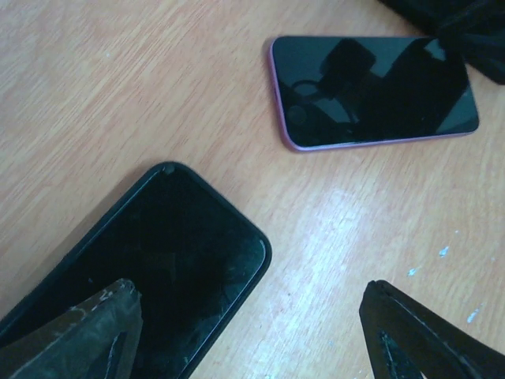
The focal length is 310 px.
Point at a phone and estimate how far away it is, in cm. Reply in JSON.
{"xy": [348, 91], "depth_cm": 19.1}
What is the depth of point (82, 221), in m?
0.15
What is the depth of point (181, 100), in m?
0.17
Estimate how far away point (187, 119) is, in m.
0.17
